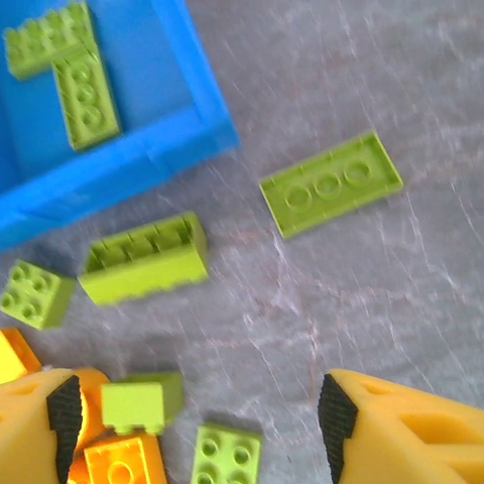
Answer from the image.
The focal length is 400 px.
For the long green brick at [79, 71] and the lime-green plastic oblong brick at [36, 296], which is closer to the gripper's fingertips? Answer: the lime-green plastic oblong brick
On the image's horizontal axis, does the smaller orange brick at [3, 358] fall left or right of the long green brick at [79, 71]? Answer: left
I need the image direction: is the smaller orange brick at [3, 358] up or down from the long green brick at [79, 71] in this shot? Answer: down
